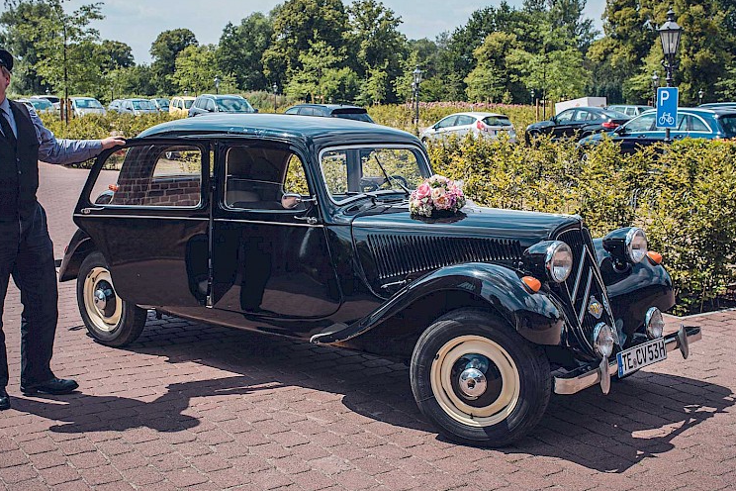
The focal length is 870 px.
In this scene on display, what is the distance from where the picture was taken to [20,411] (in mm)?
5253

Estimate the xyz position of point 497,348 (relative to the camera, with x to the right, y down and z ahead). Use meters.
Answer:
(0.69, 0.55, 4.65)

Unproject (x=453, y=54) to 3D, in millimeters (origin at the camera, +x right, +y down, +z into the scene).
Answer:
(7626, -16974, 76962)

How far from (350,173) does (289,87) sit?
153 feet

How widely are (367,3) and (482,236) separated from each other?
61.9 metres

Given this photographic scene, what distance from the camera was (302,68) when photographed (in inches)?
2637

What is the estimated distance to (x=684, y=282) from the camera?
7922 millimetres

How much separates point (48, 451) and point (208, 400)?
1112mm

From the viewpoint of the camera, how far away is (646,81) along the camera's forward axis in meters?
58.4

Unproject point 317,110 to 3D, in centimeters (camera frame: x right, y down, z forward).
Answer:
(-164, -435, 2782)

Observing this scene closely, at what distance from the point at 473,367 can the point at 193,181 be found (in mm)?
2429

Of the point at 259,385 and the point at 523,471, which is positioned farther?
the point at 259,385

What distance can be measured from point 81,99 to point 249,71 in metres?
35.7

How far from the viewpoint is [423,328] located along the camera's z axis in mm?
5057

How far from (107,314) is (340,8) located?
63969 mm

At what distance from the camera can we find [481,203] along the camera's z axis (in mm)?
9756

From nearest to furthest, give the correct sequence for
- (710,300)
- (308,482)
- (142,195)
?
(308,482), (142,195), (710,300)

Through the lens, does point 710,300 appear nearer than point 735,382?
No

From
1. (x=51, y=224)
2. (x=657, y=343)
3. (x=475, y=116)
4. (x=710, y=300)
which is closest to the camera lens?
(x=657, y=343)

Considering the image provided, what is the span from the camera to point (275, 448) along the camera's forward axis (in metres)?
4.70

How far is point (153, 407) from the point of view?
5333mm

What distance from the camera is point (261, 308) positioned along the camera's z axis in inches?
225
